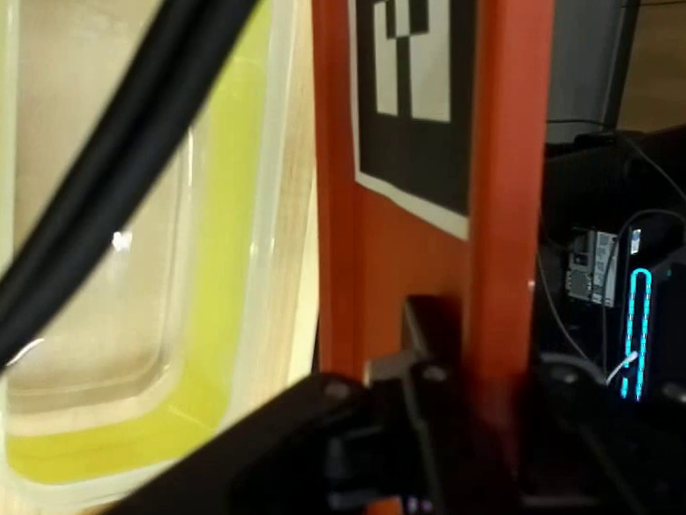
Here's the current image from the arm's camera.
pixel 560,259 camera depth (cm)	96.0
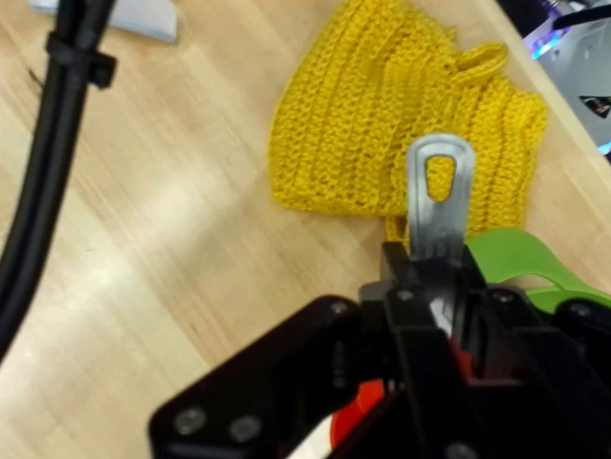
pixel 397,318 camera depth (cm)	11.5
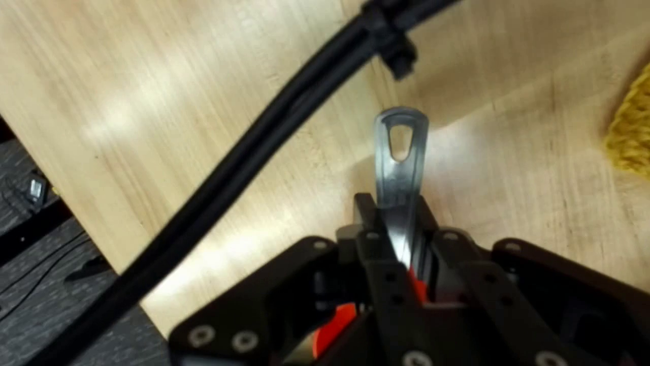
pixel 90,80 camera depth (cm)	22.6
